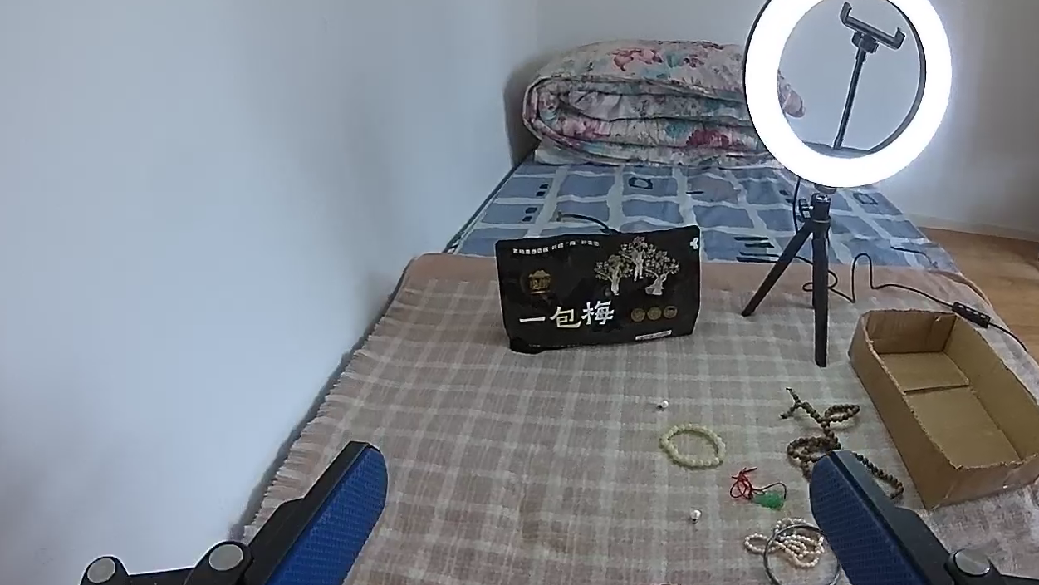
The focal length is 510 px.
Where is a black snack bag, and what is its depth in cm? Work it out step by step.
Pixel: (570, 287)
Endpoints: (501, 297), (699, 280)
Span in the image = sqrt((699 - 501)**2 + (297 - 280)**2) = 199 px
Actual span ~ 23.4 cm
Distance = focal length * actual span / span in the image = 510 * 23.4 / 199 = 60.0 cm
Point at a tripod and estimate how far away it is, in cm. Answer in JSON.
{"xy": [815, 228], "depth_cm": 56.8}
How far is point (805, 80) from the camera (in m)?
1.614
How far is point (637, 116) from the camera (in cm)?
127.9
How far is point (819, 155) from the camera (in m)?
0.505
